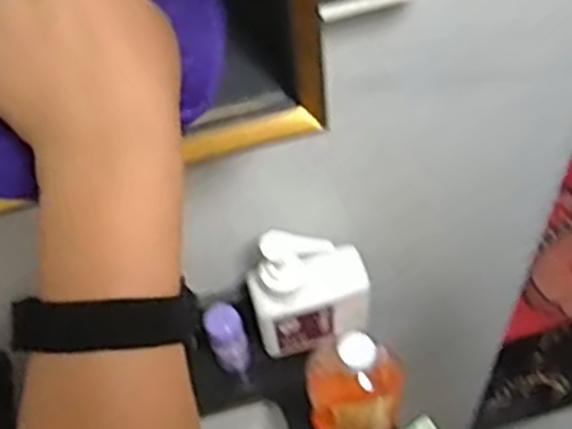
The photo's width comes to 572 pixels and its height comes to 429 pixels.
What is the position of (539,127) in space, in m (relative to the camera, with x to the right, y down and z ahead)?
(0.246, -0.083, 0.783)

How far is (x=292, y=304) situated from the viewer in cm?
75.6

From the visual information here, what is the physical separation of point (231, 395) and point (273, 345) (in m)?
0.12

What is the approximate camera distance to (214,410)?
89.2cm

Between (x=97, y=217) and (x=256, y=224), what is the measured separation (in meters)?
0.50

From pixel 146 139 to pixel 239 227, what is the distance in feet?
1.57

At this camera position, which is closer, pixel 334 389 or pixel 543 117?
pixel 334 389

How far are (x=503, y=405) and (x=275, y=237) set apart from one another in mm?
1090

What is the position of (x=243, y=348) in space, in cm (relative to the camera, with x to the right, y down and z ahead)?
(-4.3, 13.6, 81.4)

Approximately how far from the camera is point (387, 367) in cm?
68.4

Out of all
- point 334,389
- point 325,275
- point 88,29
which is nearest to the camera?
point 88,29

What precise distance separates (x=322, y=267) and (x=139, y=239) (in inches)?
16.87

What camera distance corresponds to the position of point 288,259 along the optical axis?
0.74 meters

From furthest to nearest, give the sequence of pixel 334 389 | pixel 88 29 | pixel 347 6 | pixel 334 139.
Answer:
1. pixel 334 139
2. pixel 334 389
3. pixel 347 6
4. pixel 88 29

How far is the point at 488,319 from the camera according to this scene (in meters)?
1.29

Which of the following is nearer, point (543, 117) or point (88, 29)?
point (88, 29)

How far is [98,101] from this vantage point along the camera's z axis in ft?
1.17

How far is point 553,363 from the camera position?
1.65 m

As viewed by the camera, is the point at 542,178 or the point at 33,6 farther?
the point at 542,178

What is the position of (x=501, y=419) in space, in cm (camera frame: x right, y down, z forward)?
(44.4, 42.1, 161.0)

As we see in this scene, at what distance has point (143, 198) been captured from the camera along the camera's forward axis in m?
0.35

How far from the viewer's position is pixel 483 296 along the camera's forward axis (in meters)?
1.25

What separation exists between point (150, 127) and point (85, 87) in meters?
0.03
